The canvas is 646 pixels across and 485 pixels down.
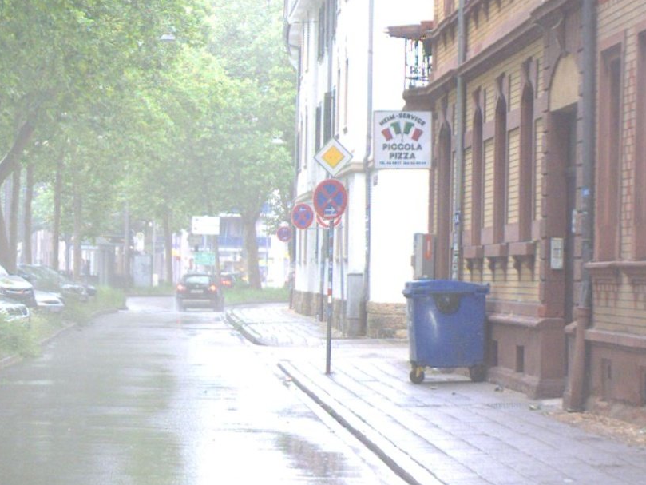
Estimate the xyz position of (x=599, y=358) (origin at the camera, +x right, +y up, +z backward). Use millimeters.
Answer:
(2764, -1156, -27517)

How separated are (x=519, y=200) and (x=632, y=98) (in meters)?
8.62

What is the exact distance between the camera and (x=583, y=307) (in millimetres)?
30225

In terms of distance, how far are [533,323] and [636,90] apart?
286 inches

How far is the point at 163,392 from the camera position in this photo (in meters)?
33.0

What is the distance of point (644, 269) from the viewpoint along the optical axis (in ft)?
84.5

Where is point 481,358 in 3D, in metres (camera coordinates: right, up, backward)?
(2.03, -1.48, -35.22)

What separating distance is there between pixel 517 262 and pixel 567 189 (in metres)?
4.63

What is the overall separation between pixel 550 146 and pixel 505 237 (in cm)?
516

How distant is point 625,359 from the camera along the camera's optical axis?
27.0m

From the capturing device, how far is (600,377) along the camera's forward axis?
89.8 ft

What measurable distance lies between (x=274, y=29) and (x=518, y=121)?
15.9 feet

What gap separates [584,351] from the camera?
30217 mm

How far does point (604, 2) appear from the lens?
92.1ft

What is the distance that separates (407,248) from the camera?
57614 mm

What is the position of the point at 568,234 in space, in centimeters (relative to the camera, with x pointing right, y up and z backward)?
(273, 8, -3058)

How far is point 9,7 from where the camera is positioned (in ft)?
158

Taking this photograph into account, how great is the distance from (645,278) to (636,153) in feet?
5.79
